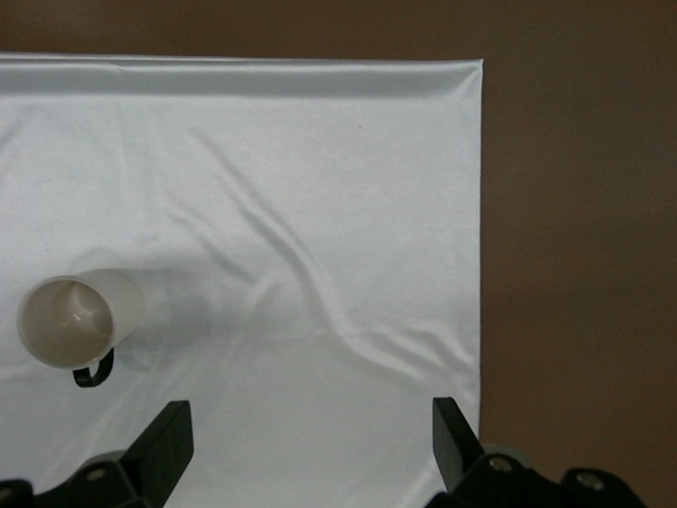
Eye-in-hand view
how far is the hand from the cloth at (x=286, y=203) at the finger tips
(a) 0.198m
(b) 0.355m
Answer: (b) 0.355m
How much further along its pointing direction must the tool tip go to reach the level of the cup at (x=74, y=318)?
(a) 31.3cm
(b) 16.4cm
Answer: (a) 31.3cm
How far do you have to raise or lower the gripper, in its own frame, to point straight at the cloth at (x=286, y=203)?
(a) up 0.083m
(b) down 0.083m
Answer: (a) up 0.083m
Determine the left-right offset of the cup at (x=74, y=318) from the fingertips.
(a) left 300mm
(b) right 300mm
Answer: (a) left 300mm
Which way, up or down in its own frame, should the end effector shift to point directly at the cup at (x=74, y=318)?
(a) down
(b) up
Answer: (a) down
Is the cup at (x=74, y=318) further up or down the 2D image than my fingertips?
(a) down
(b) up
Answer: (b) up
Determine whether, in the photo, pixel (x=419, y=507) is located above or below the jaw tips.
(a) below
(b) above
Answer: (a) below
